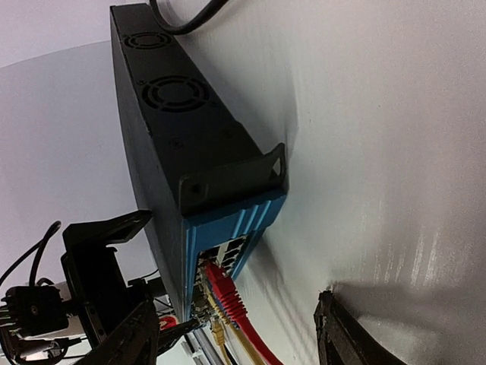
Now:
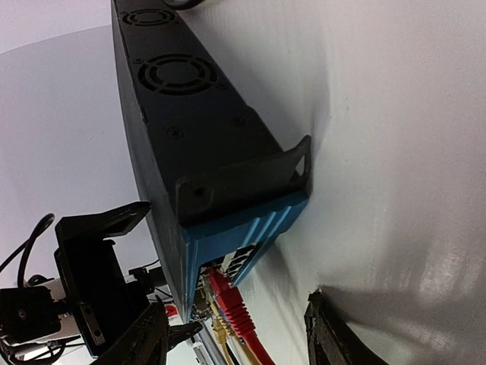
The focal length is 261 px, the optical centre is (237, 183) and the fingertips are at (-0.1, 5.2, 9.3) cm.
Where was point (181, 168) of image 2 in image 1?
[182, 171]
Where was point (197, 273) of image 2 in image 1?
[196, 264]
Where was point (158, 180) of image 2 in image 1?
[162, 183]
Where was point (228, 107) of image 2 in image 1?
[218, 122]
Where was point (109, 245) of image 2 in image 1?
[111, 252]
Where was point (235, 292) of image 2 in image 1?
[229, 281]
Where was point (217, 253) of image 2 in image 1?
[212, 242]
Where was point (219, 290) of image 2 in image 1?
[215, 279]
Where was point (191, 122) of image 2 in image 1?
[188, 134]
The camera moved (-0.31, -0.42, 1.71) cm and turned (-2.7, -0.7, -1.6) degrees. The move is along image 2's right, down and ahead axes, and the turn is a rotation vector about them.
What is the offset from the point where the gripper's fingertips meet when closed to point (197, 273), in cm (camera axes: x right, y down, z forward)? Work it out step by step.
In image 1: (196, 264)
Lens distortion: small
Corrected for the turn = (196, 264) rotated by (2.7, 0.7, 1.6) degrees = (198, 249)
Parallax in y = 249 - 273 = -24 px
Pixels from centre = 249 - 183 = 66 px
Depth = (focal length * move down - pixels from centre * move ahead) / parallax = (261 * (-0.42) - 66 * 1.71) / (-24) = (-109.62 - 112.86) / (-24) = -222.48 / (-24) = 9.3 cm
Right of the camera: about -1.5 cm
Down from the camera: about 3.4 cm
From the fingertips = (right, down, depth) - fingertips = (-1.5, 3.4, 9.3) - (-0.1, 5.2, 9.3) = (-1.4, -1.8, 0.0) cm
Between the fingers? maybe
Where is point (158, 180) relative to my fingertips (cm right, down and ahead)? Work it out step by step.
In image 1: (162, 183)
Lens distortion: small
Corrected for the turn = (162, 183) rotated by (2.7, 0.7, 1.6) degrees = (166, 169)
Parallax in y = 169 - 180 = -11 px
Pixels from centre = 169 - 183 = -14 px
Depth = (focal length * move down - pixels from centre * move ahead) / parallax = (261 * (-0.42) - (-14) * 1.71) / (-11) = (-109.62 - (-23.94)) / (-11) = -85.68 / (-11) = 7.8 cm
Right of the camera = (x - centre x) * depth / focal length = (158 - 237) * 7.8 / 261 = -2.4 cm
Down from the camera = (y - centre y) * depth / focal length = (180 - 183) * 7.8 / 261 = -0.1 cm
From the fingertips = (right, down, depth) - fingertips = (-2.4, -0.1, 7.8) - (-0.1, 5.2, 9.3) = (-2.3, -5.3, -1.5) cm
Between the fingers? no
